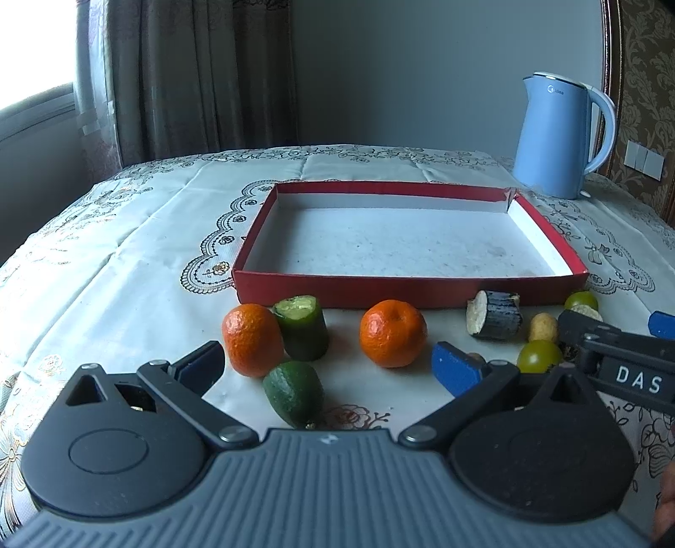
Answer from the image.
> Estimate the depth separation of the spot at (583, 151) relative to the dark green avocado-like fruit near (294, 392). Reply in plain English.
26.4 centimetres behind.
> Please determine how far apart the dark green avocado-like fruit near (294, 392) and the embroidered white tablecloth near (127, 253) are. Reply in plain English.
Around 28.5 centimetres.
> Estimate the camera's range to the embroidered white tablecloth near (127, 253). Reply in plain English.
It's about 31.4 centimetres away.
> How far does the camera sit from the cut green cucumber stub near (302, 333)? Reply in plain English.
I'd estimate 19.4 centimetres.
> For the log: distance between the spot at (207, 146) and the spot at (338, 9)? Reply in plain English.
Somewhere around 78.7 centimetres.
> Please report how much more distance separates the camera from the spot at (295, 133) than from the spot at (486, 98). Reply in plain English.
Roughly 37.0 centimetres farther from the camera.
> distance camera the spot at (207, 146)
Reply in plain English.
Its depth is about 90.3 centimetres.
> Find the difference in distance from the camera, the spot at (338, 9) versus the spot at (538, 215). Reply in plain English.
65.0 centimetres behind.
